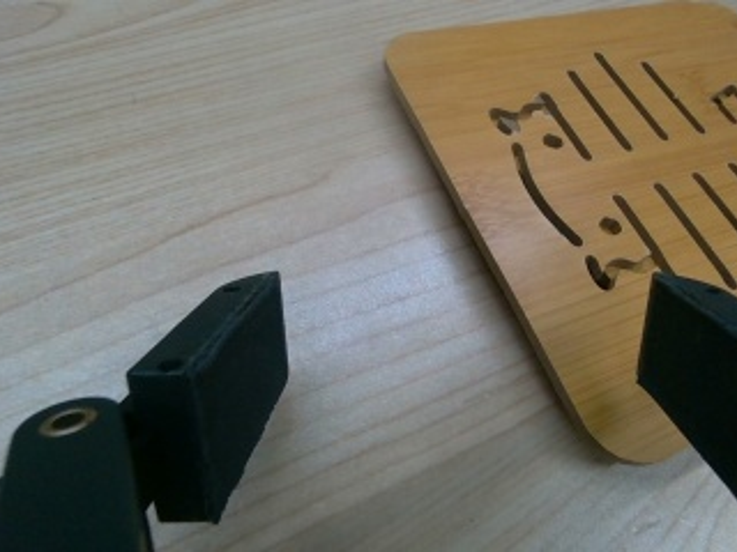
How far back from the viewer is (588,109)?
156mm

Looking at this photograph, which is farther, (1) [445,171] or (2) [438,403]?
(1) [445,171]

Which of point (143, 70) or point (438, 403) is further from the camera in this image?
point (143, 70)

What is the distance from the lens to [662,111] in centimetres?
15.9

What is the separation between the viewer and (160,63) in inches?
6.27

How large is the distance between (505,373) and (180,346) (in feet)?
0.255

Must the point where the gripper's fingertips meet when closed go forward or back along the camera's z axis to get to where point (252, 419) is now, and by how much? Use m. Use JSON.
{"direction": "back", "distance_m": 0.032}

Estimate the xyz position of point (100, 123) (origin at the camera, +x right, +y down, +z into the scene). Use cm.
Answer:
(-7.4, -4.3, 14.6)

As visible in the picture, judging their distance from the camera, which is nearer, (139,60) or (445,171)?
(445,171)

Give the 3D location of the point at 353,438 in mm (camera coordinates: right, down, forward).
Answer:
(-3, 36, 110)

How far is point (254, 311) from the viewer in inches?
3.24

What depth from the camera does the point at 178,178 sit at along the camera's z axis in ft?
0.458

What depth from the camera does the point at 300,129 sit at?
0.496 ft

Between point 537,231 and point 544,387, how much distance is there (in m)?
0.042

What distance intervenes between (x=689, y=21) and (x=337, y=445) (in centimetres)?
20.7

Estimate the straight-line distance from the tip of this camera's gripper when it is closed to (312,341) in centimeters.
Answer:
3.5

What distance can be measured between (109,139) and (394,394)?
0.105 metres

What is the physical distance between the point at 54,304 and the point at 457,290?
0.095 metres

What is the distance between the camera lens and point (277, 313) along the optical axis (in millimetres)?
91

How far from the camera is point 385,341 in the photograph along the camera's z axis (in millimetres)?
121

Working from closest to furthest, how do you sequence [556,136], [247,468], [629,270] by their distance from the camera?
[247,468]
[629,270]
[556,136]

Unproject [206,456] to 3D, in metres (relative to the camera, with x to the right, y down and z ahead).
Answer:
(-0.021, 0.024, 0.067)

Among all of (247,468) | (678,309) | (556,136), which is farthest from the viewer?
(556,136)

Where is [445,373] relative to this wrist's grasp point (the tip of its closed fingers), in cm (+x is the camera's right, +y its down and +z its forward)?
(-0.2, 1.6, 0.6)

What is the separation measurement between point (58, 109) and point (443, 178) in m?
0.109

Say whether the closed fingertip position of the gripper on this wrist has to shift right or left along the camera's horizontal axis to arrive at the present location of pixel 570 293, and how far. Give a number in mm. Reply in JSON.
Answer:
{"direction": "right", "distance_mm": 31}

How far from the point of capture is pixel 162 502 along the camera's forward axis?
0.069 metres
